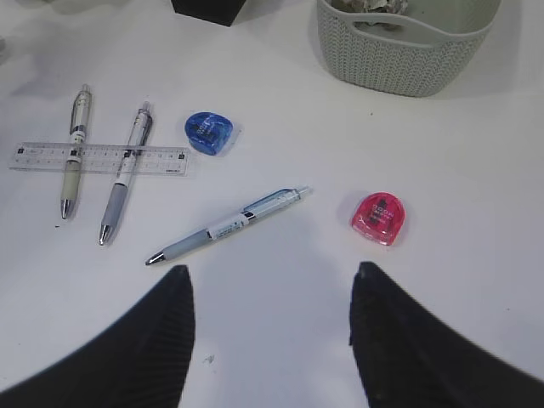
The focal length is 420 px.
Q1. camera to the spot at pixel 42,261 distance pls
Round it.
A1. The depth is 35 centimetres.

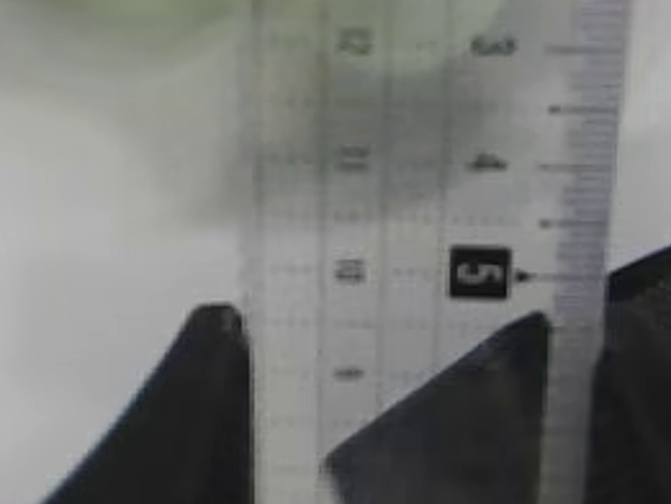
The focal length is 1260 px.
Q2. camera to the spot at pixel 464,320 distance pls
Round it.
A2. The depth is 11 centimetres.

